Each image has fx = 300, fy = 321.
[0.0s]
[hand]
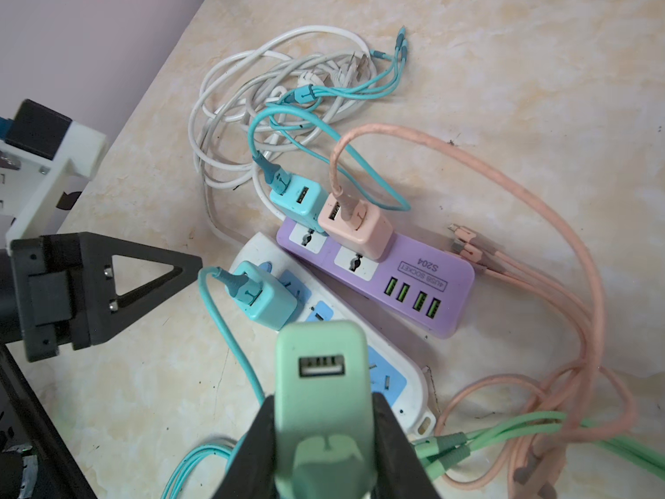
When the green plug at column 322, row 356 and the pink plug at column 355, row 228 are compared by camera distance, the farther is the pink plug.
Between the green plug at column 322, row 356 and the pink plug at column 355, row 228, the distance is 11.0 cm.
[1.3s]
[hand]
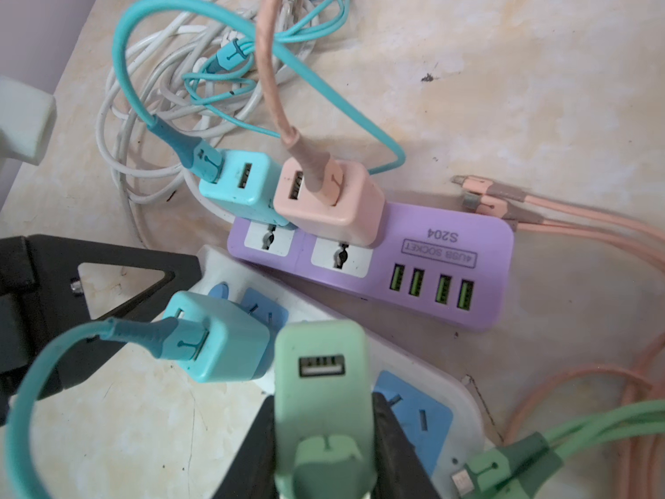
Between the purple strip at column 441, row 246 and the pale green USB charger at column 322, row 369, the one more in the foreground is the pale green USB charger.
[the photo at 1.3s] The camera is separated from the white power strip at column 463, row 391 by 13.2 cm.
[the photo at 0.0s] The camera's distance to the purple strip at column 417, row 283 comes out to 20.7 cm.
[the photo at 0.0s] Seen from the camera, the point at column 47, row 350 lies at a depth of 16.7 cm.
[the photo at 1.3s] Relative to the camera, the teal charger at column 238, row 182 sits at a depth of 14.1 cm.
